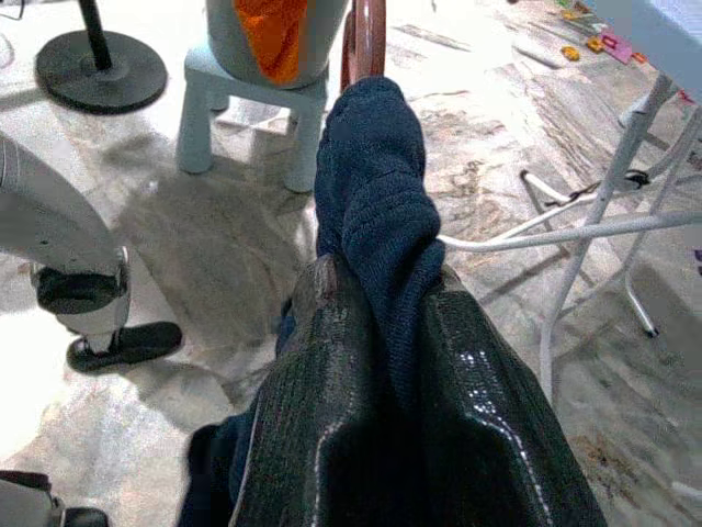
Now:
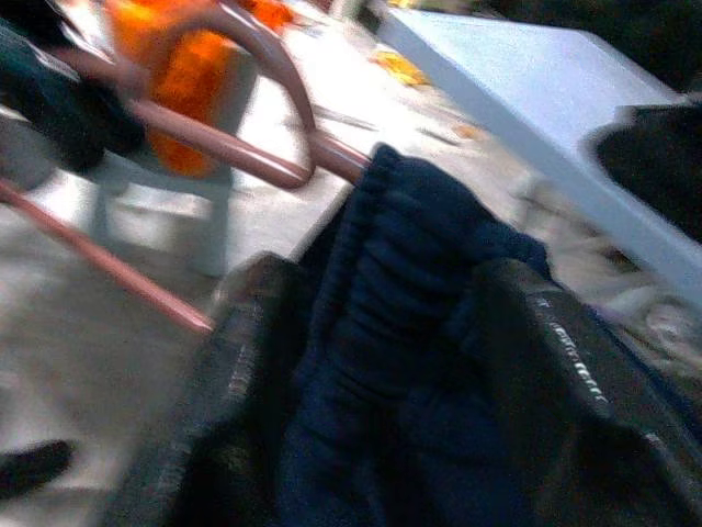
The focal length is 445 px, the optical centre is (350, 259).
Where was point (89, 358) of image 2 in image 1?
[192, 258]
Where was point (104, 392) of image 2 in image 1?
[205, 289]
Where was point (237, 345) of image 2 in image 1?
on the gripper
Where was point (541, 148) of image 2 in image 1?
[674, 37]
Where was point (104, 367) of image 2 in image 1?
[205, 267]
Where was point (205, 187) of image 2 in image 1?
[298, 99]
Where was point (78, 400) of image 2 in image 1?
[184, 293]
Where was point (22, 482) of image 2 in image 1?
[143, 353]
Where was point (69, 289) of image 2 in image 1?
[175, 196]
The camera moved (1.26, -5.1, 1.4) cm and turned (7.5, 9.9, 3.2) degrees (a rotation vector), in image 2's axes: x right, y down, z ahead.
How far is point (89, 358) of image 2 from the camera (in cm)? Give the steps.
Same point in image 1: (192, 258)
Lens distortion: small
Corrected for the turn = (192, 258) rotated by (-7.5, -9.9, -3.2) degrees = (98, 331)
Disparity in y = 331 - 358 = -27 px
Pixels from centre = 331 - 259 = 72 px
Depth = (focal length × move down - pixels from centre × move ahead) / disparity = (445 × (-5.1) - 72 × 1.4) / (-27) = (-2269.5 - 100.8) / (-27) = -2370.3 / (-27) = 87.8 cm
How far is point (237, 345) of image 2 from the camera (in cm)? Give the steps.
Same point in image 1: it moves with the camera, so can't triangulate
Estimated depth ≈ 6.4 cm
